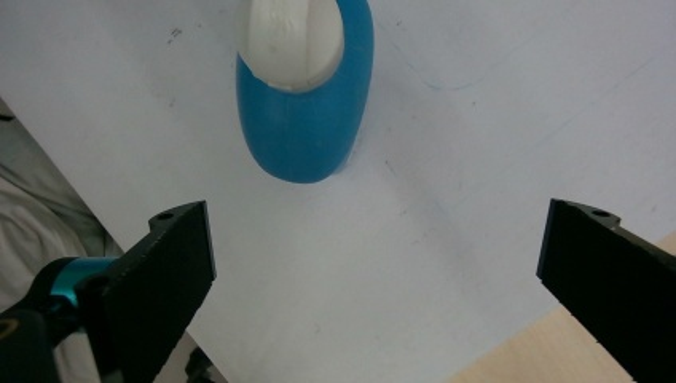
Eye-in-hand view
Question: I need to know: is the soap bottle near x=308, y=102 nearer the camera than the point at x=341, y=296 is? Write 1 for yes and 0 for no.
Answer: 1

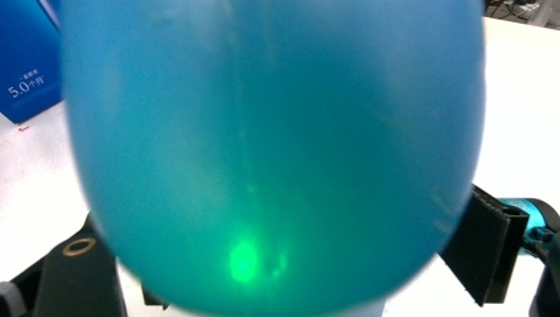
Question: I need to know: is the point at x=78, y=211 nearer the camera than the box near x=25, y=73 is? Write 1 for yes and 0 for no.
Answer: 1

